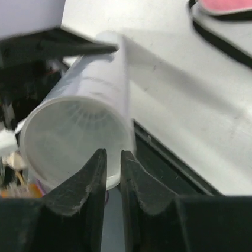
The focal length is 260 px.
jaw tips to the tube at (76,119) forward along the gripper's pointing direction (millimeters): 48
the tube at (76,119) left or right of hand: left
